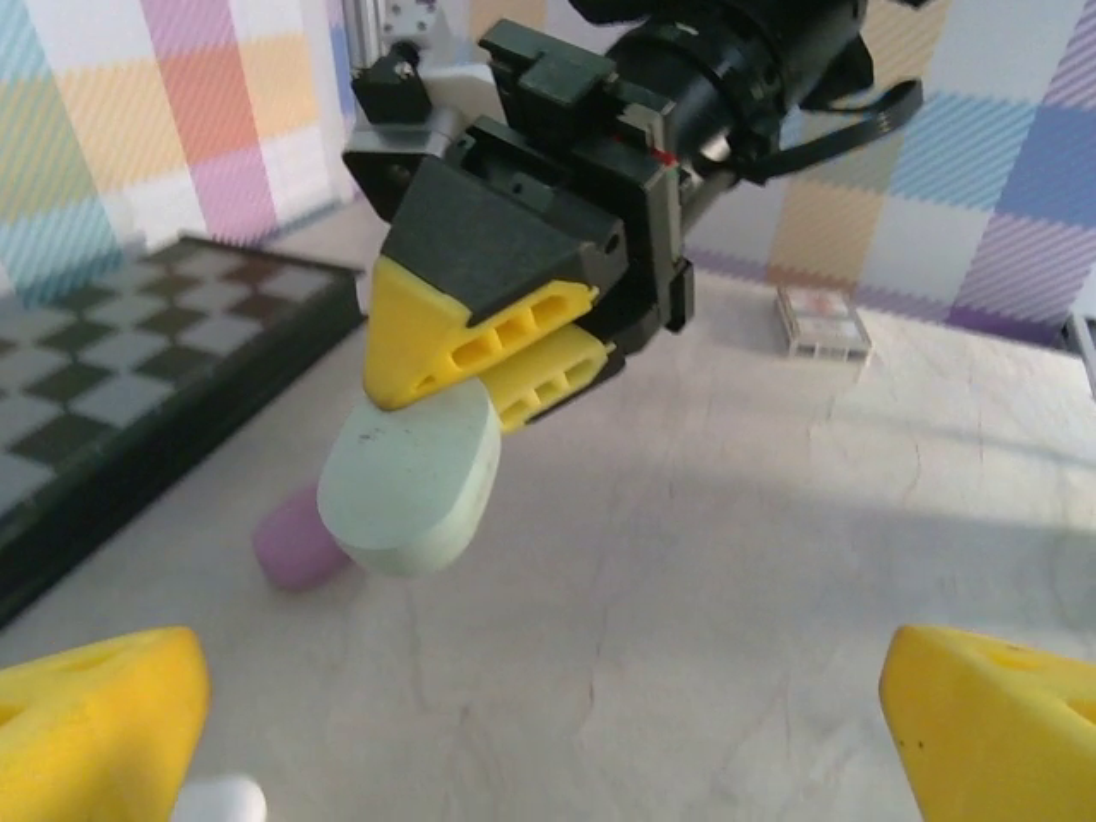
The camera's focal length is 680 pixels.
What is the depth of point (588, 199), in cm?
18.2
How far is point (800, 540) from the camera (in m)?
0.364
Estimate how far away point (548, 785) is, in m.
0.258
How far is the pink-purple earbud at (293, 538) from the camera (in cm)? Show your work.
Real span: about 4.4 cm
Opposite edges: (279, 506), (315, 586)
Span in pixels = sqrt((315 - 279)^2 + (586 - 506)^2) = 88 px
Distance = focal length * real span / span in pixels = 680 * 4.4 / 88 = 34.0 cm
